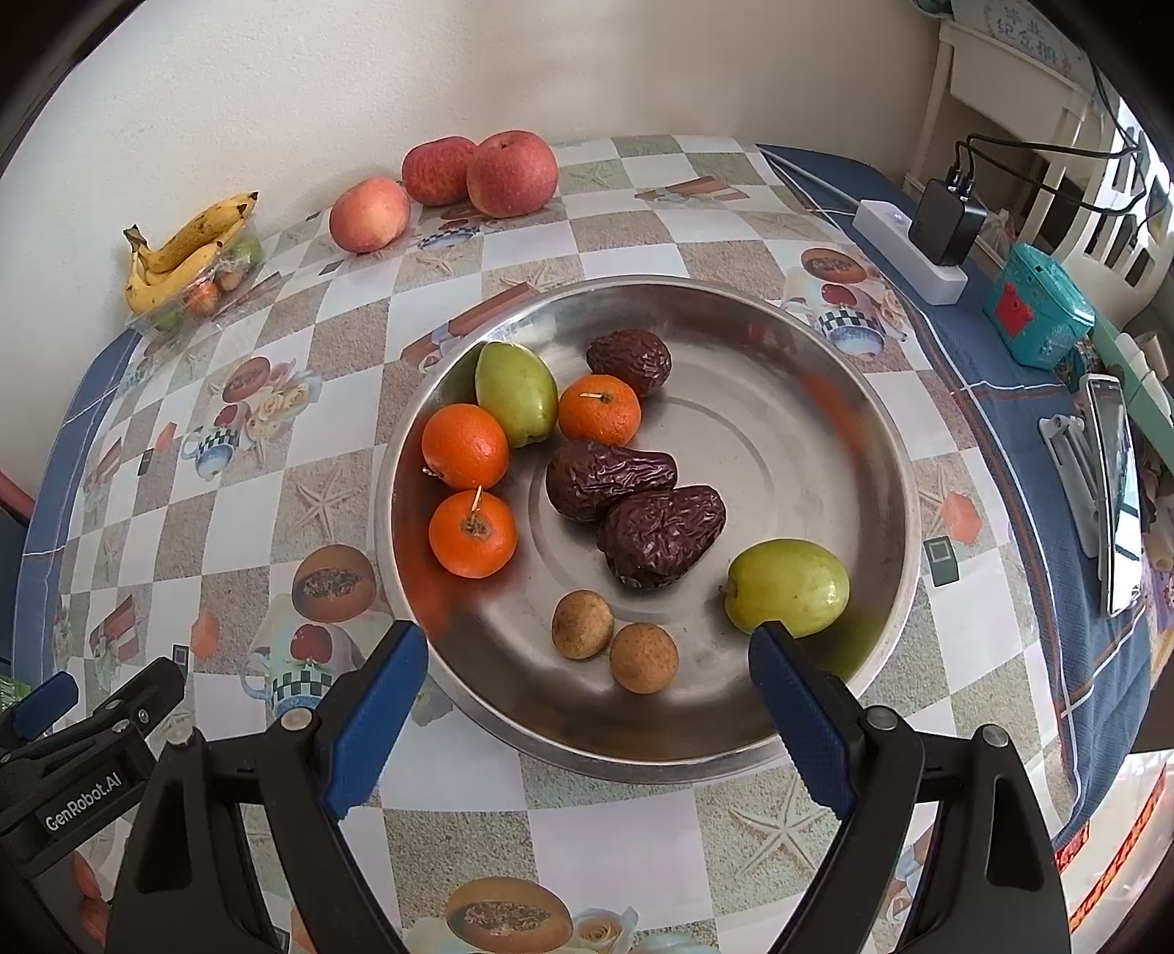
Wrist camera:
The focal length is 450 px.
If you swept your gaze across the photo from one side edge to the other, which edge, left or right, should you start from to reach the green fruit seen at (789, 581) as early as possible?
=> right
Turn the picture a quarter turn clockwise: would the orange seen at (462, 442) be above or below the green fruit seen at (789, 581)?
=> above
